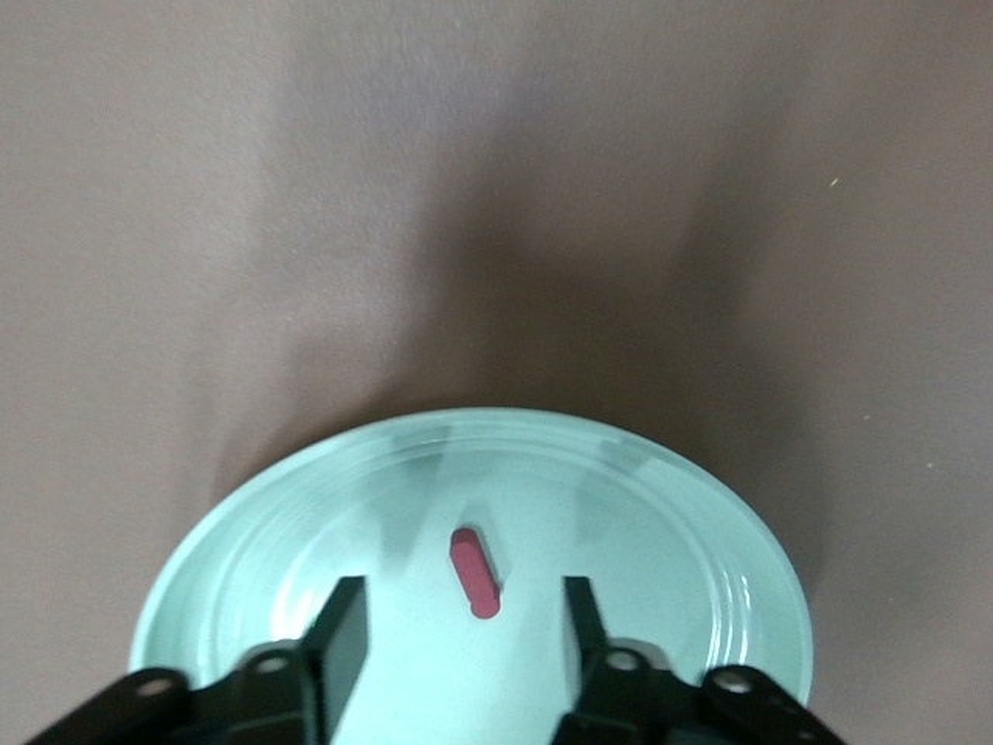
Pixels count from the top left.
How far is it from the fingertips to the green plate at pixel [681, 526], in cm? Just the number. 6.7
